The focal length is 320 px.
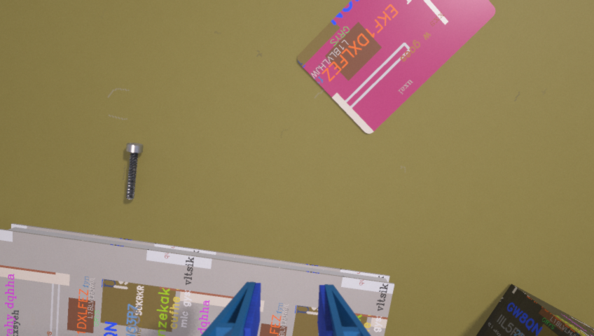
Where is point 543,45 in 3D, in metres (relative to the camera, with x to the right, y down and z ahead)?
(0.123, -0.061, 0.158)

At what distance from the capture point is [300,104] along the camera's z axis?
0.529 feet

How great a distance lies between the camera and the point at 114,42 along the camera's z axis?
157mm

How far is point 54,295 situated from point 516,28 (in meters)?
0.270

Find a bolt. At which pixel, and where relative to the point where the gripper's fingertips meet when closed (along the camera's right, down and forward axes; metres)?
(132, 167), offset (-0.080, -0.048, 0.048)

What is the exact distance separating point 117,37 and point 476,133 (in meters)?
0.187

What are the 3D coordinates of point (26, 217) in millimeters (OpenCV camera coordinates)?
(-144, 26, 169)

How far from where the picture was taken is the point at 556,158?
0.543 ft

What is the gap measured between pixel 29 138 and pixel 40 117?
1.2 cm

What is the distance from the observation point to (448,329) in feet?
0.587

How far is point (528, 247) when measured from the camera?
17.2 centimetres

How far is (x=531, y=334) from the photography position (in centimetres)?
15.0

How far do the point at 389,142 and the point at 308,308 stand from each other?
0.097 meters

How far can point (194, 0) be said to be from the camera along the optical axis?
154 mm

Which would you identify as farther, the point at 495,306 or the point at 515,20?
the point at 495,306

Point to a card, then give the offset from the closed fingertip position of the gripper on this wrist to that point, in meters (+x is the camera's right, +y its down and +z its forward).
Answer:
[388, 51], offset (0.048, -0.106, 0.044)

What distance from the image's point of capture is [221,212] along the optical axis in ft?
0.555
